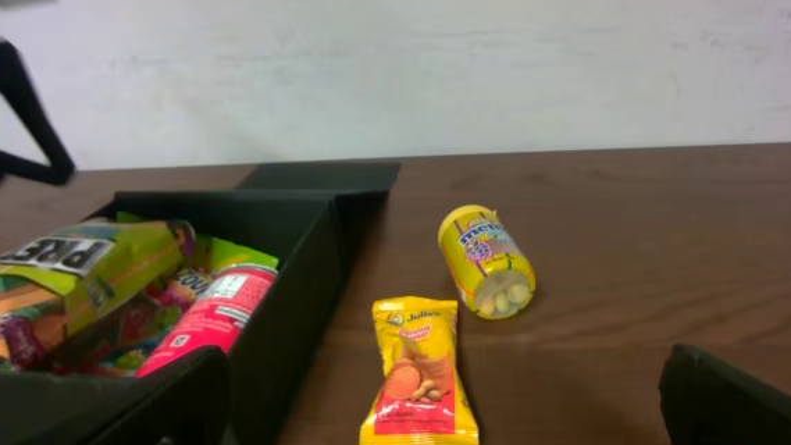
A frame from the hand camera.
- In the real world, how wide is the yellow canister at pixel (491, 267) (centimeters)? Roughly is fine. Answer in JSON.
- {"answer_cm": 5}
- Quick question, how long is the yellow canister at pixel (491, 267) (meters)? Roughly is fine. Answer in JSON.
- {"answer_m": 0.10}
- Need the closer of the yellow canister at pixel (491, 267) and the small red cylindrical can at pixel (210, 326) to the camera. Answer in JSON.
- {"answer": "small red cylindrical can"}
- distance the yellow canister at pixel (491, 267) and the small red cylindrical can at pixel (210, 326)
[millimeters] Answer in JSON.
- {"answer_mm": 177}
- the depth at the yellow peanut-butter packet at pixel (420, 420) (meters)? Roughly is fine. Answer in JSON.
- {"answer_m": 0.25}
